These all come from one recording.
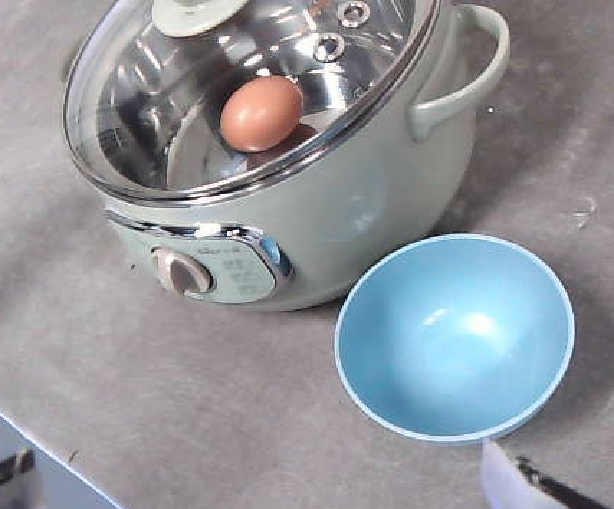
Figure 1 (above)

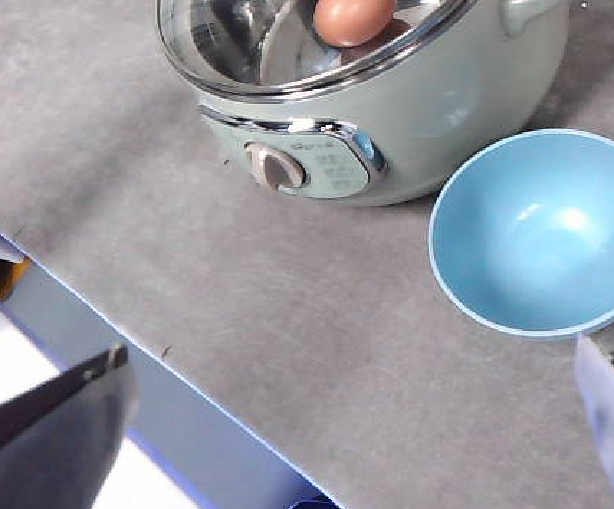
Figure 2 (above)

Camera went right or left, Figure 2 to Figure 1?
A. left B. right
B. right

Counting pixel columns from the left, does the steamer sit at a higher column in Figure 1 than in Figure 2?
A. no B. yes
A. no

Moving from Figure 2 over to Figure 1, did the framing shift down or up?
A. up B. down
A. up

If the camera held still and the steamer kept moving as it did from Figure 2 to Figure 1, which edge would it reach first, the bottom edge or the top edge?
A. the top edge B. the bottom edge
B. the bottom edge

